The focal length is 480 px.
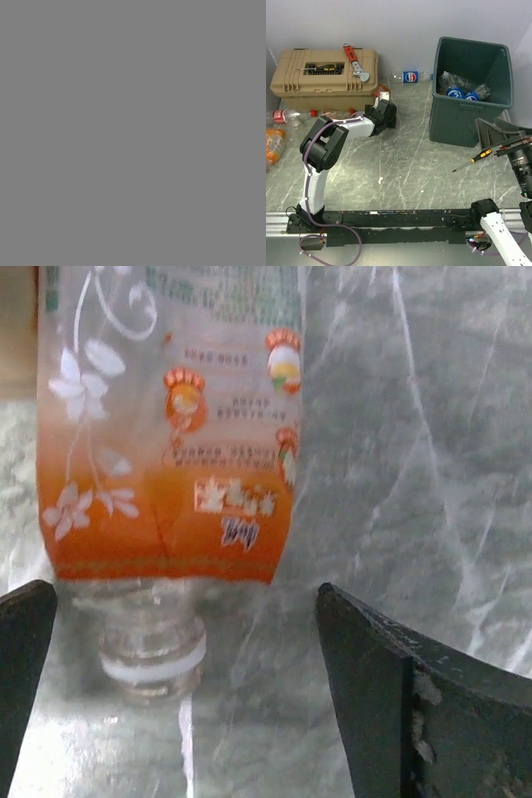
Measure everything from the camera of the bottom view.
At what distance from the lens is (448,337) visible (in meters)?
0.161

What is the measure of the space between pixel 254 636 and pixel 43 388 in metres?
0.097

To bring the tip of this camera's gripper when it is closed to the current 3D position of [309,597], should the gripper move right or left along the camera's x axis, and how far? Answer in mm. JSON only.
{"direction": "right", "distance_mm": 39}

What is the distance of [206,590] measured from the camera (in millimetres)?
153

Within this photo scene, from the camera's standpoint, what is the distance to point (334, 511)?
0.157 metres

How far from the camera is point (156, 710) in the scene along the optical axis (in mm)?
151

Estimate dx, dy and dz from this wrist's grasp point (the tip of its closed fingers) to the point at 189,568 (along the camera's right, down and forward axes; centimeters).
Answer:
(0.8, -1.0, -4.0)

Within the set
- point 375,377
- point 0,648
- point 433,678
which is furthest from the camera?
point 375,377

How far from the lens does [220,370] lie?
115 mm

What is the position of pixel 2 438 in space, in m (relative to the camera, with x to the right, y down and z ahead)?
(-0.086, -0.031, 0.146)

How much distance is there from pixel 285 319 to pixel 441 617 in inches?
4.05

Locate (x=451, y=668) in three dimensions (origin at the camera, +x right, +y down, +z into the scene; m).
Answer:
(0.031, 0.023, 0.085)

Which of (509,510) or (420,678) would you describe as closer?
(420,678)

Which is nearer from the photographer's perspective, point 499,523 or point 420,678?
point 420,678

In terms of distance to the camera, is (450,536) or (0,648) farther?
(450,536)

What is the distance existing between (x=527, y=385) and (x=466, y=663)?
112 millimetres

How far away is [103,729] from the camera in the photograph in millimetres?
149

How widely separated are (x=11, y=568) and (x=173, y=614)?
57mm

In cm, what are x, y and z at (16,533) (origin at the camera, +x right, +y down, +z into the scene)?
(-8.1, 0.1, 14.7)

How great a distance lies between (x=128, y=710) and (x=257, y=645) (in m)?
0.047

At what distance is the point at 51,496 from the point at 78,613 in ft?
0.204

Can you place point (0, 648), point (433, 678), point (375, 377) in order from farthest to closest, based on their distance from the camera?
point (375, 377) → point (0, 648) → point (433, 678)

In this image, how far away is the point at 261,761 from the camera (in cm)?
15.4

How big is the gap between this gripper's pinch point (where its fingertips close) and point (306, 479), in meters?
0.053

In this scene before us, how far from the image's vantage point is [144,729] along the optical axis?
0.494 feet

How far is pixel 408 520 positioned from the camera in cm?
16.0

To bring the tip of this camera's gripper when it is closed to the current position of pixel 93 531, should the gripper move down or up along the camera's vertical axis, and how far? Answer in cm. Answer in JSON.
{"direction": "up", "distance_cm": 1.9}
